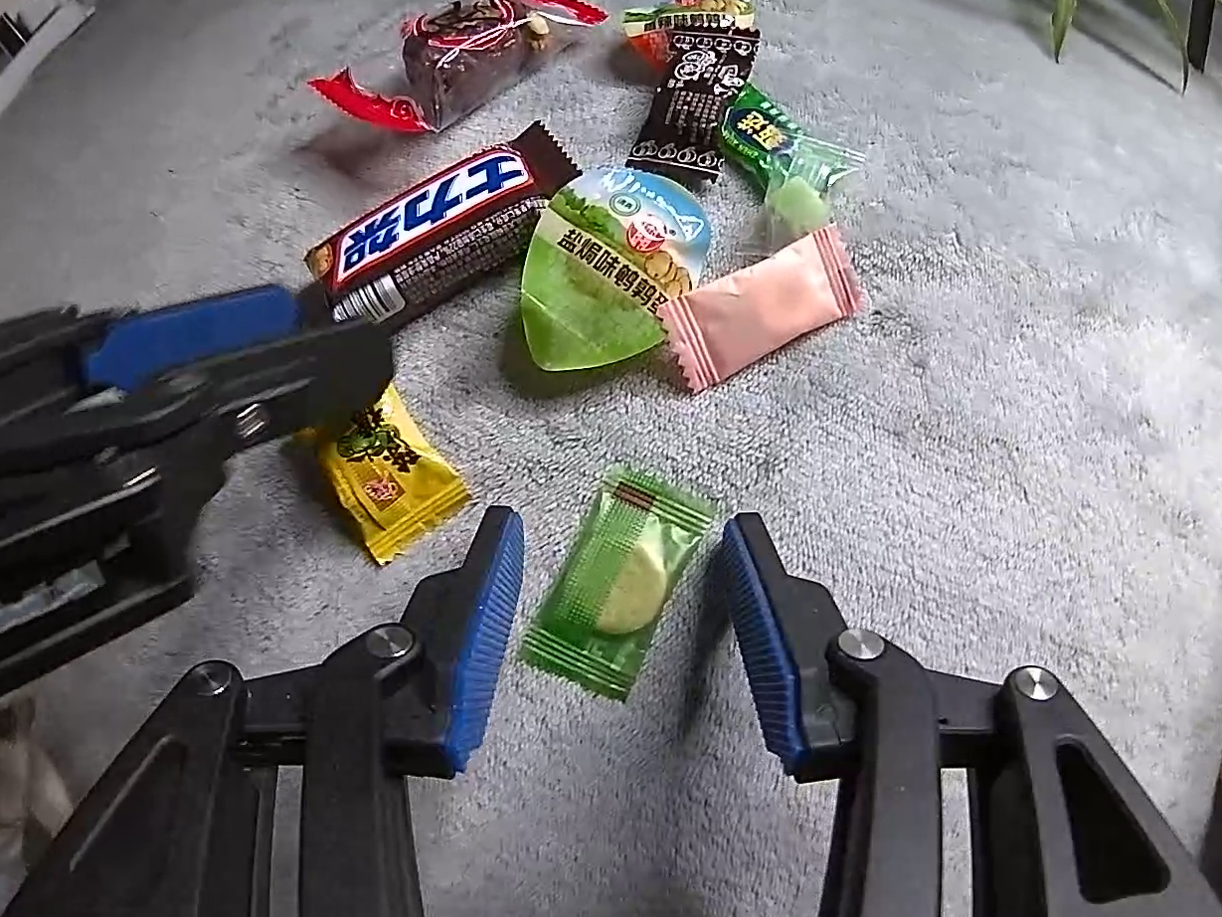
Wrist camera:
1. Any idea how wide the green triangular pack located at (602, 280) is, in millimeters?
35
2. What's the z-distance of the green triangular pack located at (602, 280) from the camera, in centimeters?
13.4
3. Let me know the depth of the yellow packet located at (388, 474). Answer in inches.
5.1
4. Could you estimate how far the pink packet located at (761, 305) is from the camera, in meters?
0.137
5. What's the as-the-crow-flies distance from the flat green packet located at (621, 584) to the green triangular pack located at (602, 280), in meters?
0.065
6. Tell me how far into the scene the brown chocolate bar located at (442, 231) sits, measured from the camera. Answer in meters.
0.142
